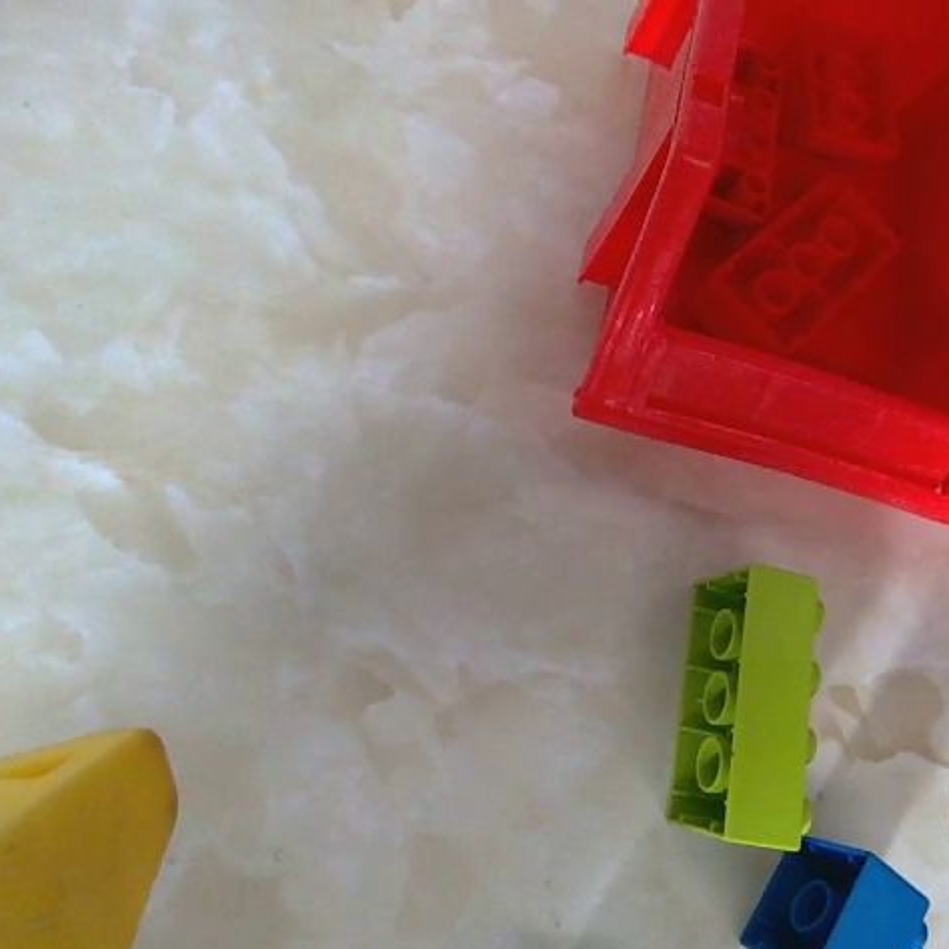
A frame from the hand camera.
(1) Left or right: where is the blue lego at (831, 905) relative to the jaws? Answer in a sentence.
Solution: Aligning the TCP with the blue lego at (831, 905) requires a shift to the right.
(2) What's the range from the camera to the yellow-green lego at (745, 701) in mm? Answer in a sentence.
Solution: Along the camera's viewing axis, the yellow-green lego at (745, 701) is 181mm out.
(3) Would the jaws have to travel up or down in the wrist-cam image to be aimed directly at the blue lego at (831, 905)? Answer in a sentence.
Solution: For the fingers to point right at the blue lego at (831, 905), the wrist-cam view says move down.
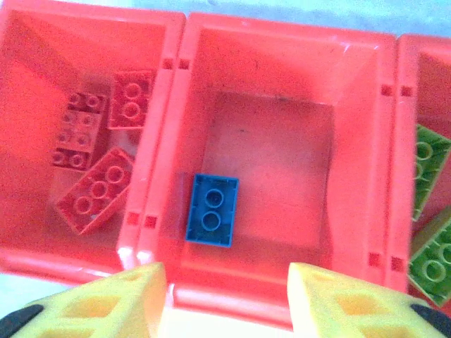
(4) What's the range from the camera to the blue lego in mm? Answer in a sentence.
Solution: Along the camera's viewing axis, the blue lego is 199mm out.
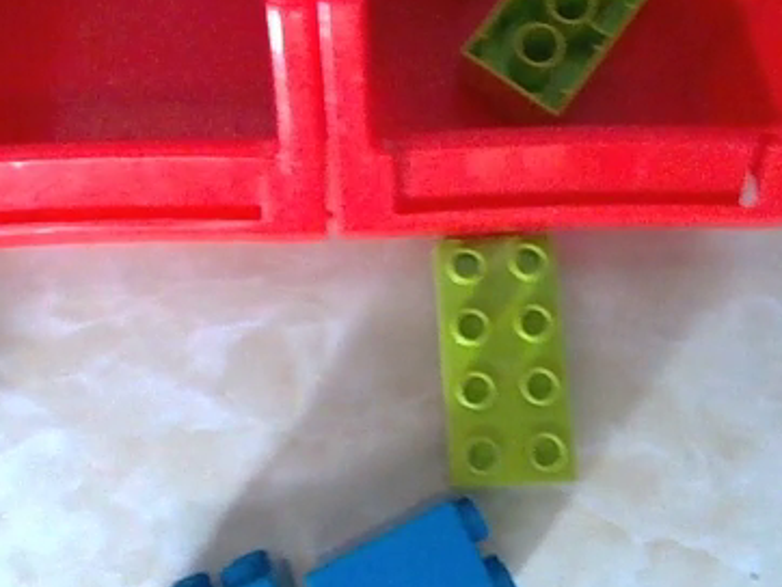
(5) What's the range from the camera to the containers at (303, 160) in mm? Answer in a sentence.
Solution: Along the camera's viewing axis, the containers at (303, 160) are 202mm out.
